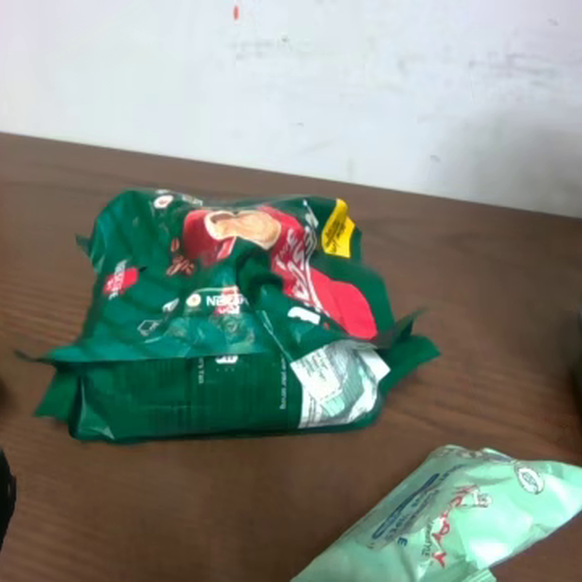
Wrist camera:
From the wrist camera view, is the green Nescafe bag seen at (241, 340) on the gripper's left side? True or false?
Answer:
true
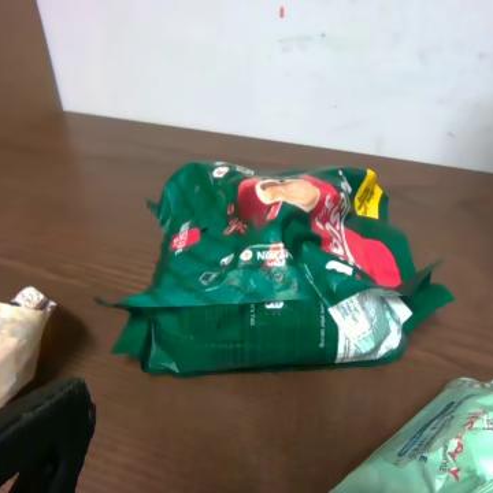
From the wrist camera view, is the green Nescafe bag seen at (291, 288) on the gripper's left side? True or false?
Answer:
true
